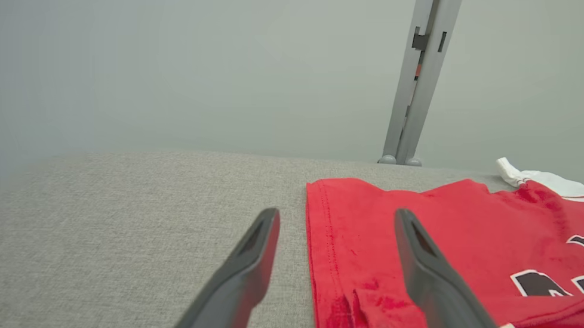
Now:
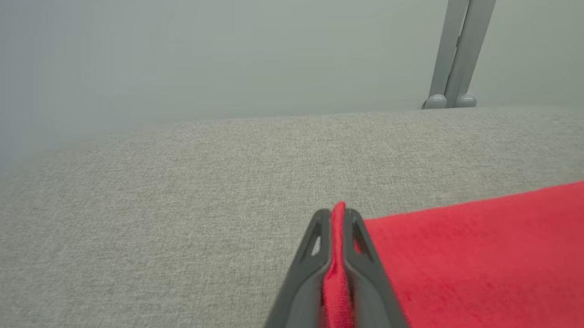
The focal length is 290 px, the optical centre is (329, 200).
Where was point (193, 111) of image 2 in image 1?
[180, 144]
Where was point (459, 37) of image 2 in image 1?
[406, 112]
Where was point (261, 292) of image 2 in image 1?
[202, 257]
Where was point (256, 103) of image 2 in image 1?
[236, 144]
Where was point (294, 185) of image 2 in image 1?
[243, 198]
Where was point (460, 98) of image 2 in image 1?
[408, 160]
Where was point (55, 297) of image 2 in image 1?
[54, 249]
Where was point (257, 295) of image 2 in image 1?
[200, 259]
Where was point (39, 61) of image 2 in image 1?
[54, 85]
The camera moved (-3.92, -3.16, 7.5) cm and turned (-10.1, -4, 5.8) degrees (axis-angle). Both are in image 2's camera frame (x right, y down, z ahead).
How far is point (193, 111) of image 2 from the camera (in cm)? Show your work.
Same point in image 1: (180, 144)
Lens distortion: small
Corrected for the turn = (180, 144) rotated by (10.1, 4, -5.8) degrees = (191, 106)
Shift in y = 106 - 111 = -5 px, too small to triangulate
Depth ≈ 53.6 cm
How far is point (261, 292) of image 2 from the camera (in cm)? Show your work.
Same point in image 1: (202, 257)
Lens distortion: small
Corrected for the turn = (202, 257) rotated by (10.1, 4, -5.8) degrees = (231, 215)
Shift in y = 215 - 292 = -77 px
Pixels from centre = 215 - 200 = 15 px
Depth = (focal length * move down - pixels from centre * move ahead) / shift = (290 * (-3.16) - 15 * 7.5) / (-77) = (-916.4 - 112.5) / (-77) = -1028.9 / (-77) = 13.4 cm
